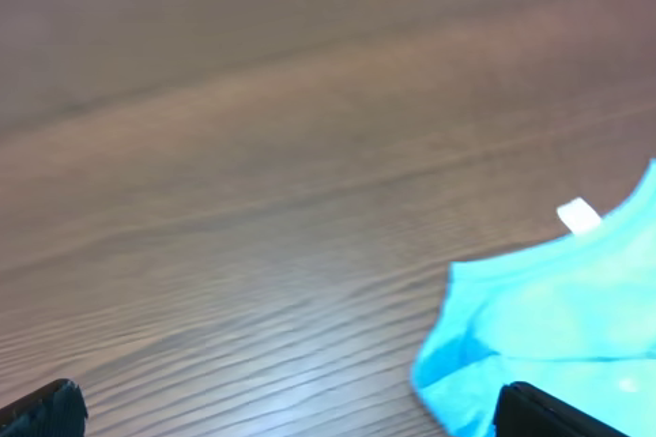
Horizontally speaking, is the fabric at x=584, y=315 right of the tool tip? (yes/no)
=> Yes.
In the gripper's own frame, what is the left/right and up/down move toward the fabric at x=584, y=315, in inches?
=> Right 8.3 inches; down 4.2 inches.
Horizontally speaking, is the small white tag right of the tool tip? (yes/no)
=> Yes.
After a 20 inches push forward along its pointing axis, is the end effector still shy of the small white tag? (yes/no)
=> No.
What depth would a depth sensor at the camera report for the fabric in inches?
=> 12.4 inches.
